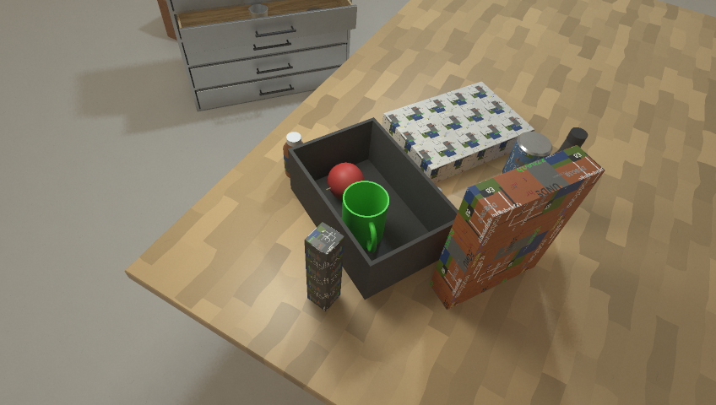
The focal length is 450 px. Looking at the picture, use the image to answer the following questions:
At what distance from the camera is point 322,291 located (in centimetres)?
74.4

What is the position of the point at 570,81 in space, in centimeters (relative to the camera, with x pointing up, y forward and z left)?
(34.4, 127.5, -60.2)

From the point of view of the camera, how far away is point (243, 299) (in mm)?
801

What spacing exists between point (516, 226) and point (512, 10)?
1119 millimetres

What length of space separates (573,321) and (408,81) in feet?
2.392

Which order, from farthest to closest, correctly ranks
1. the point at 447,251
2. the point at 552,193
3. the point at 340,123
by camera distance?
1. the point at 340,123
2. the point at 447,251
3. the point at 552,193

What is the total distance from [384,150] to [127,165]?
1.383 m

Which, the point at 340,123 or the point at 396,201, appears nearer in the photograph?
the point at 396,201

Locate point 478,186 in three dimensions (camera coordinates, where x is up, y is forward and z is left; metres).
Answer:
(0.023, 0.625, -0.167)

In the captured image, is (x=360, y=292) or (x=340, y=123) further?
(x=340, y=123)

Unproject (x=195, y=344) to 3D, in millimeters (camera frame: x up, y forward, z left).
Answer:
(-454, 1435, 519)

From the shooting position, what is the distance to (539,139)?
950 mm

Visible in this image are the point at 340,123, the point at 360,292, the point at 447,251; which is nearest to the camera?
the point at 447,251

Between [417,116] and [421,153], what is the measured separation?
0.399 feet

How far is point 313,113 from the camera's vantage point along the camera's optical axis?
44.13 inches

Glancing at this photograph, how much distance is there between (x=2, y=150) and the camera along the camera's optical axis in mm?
1887

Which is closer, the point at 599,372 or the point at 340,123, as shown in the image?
the point at 599,372

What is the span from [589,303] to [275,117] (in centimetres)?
163.0

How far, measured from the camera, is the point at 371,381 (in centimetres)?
72.7

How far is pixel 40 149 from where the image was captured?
1.903 metres

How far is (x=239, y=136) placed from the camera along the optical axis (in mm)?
2028

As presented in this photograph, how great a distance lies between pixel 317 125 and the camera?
1095mm

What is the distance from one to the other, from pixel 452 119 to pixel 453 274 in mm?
448
